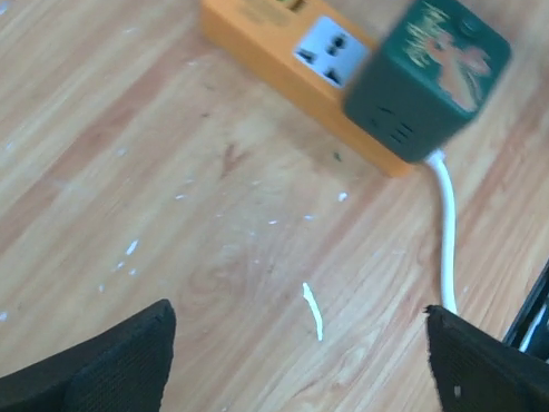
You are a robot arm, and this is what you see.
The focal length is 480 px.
Suppose the dark green cube-shaped plug at [421, 88] is centered in the frame; which way should the camera turn to center the orange plastic power strip at [283, 32] instead, right or left?
=> Left.
Scanning the picture left to right like English text, which would you reach first, the dark green cube-shaped plug at [421, 88] or the orange plastic power strip at [283, 32]?
=> The orange plastic power strip.
